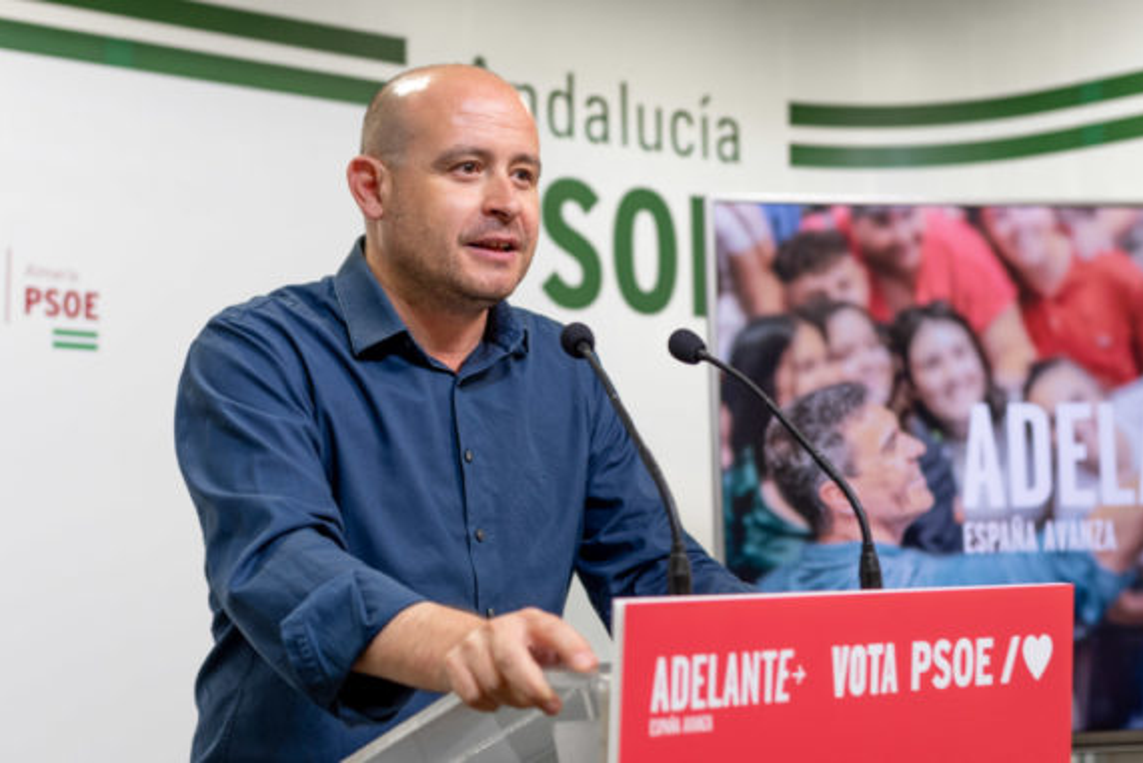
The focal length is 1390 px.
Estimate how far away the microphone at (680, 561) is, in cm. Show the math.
Edge pixels: (574, 322), (692, 592)
True span across the line of sight ~ 29.2 cm
Span in the image = sqrt((692 - 574)**2 + (592 - 322)**2) = 295 px
Distance from the camera = focal length * true span / span in the image = 1390 * 29.2 / 295 = 137.6 cm
